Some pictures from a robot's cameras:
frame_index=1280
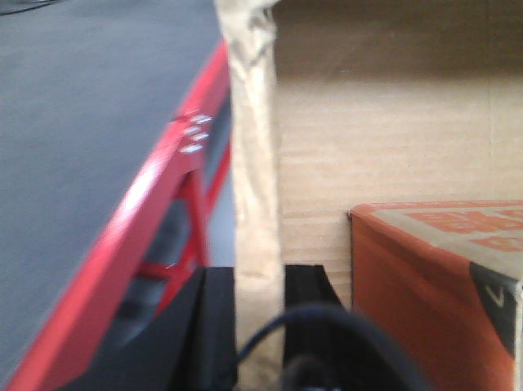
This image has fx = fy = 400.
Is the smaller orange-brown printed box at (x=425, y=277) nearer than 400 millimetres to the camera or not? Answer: Yes.
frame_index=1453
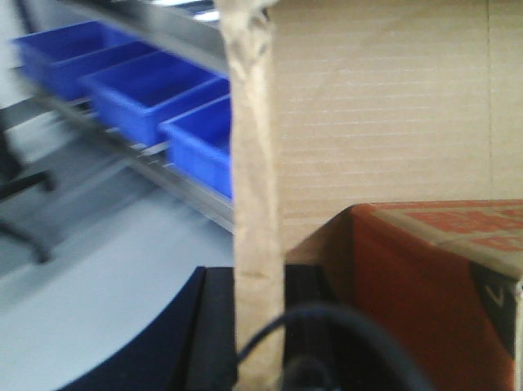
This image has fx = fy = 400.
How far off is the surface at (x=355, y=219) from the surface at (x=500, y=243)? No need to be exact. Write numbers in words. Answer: One hundred twelve millimetres.
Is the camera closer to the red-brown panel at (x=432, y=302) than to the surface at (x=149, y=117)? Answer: Yes.
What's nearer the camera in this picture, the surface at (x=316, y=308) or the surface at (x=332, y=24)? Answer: The surface at (x=316, y=308).
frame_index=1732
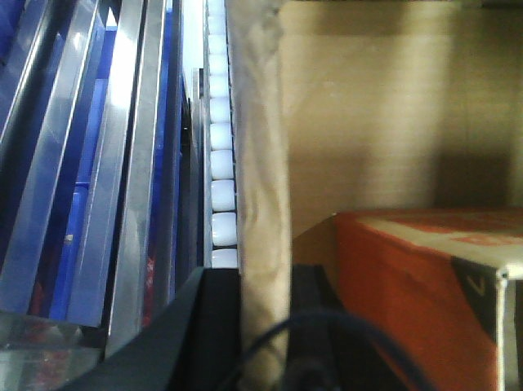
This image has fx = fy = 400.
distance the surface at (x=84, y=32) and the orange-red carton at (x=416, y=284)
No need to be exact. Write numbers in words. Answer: Four hundred eighty-one millimetres.
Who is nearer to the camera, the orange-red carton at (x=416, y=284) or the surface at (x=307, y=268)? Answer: The surface at (x=307, y=268).
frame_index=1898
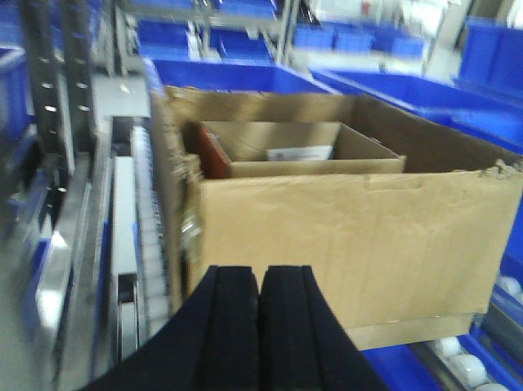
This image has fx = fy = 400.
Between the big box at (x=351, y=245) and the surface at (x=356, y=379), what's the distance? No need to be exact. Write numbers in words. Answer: Two hundred ninety-four millimetres.
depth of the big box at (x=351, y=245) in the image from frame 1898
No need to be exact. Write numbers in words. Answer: Three hundred fifty-four millimetres.
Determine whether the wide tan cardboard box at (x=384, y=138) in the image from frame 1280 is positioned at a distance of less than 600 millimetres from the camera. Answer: Yes.
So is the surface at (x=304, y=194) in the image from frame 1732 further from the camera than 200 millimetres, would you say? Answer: Yes.
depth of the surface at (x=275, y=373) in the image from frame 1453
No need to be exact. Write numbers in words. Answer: Seventy-four millimetres.
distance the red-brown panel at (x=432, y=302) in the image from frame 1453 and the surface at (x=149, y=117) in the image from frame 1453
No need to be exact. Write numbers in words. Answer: Nine hundred forty-six millimetres.
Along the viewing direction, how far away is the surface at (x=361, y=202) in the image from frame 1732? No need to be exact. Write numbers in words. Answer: Two hundred seventy-one millimetres.
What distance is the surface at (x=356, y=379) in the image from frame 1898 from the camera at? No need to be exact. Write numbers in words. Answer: Sixty-nine millimetres.
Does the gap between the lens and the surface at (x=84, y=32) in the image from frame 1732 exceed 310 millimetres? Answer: Yes.
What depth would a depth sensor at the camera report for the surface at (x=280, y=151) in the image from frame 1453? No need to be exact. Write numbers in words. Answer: Two hundred sixty millimetres.
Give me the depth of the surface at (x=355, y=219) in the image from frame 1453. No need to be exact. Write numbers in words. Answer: Two hundred fifty-nine millimetres.
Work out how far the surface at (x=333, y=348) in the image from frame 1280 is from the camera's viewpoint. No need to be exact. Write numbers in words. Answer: Eighty-two millimetres.
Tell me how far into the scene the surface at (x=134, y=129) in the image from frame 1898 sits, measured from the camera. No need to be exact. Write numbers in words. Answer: Nine hundred twenty-nine millimetres.
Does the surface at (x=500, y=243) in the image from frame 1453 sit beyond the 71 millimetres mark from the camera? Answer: Yes.
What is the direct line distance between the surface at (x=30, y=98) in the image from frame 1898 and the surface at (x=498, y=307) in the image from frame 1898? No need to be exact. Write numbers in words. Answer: Eight hundred millimetres.
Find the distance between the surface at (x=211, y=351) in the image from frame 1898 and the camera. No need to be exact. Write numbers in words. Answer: Seventy-eight millimetres.
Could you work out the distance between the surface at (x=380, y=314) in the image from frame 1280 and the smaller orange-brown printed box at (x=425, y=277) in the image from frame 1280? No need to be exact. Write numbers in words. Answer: Seventy-one millimetres.
